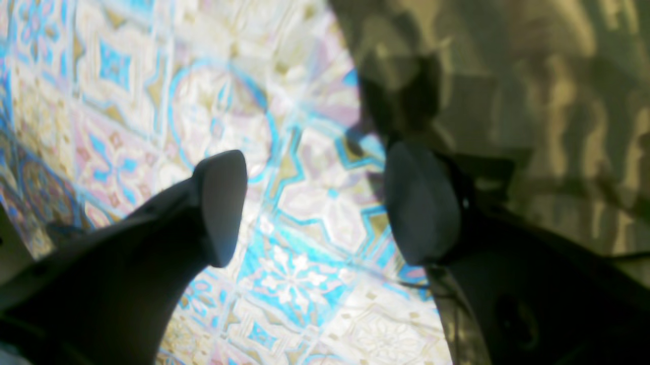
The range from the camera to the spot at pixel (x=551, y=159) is 14 cm.
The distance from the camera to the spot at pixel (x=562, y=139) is 13 cm.
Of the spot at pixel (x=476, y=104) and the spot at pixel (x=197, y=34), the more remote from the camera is the spot at pixel (x=197, y=34).
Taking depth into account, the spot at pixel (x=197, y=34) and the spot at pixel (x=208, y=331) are 29 cm apart.
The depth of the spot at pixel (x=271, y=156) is 19 cm.
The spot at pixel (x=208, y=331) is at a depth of 30 cm.
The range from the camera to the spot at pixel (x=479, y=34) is 12 cm.
